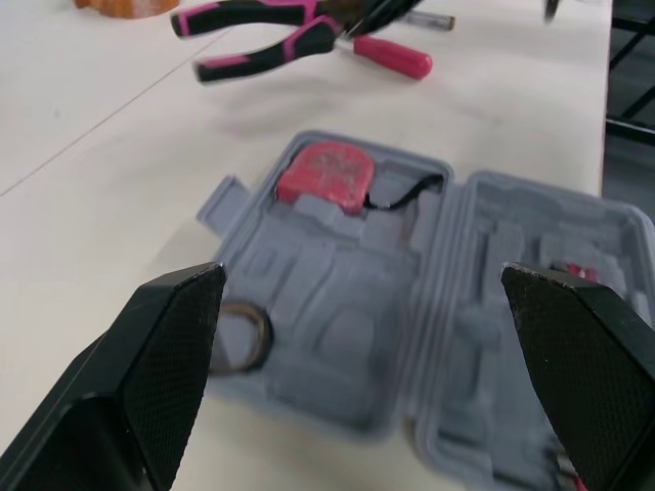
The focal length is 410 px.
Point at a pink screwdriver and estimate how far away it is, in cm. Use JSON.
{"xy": [395, 55], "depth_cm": 38.9}
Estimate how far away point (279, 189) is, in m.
0.272
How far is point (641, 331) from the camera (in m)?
0.064
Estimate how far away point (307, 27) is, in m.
0.278
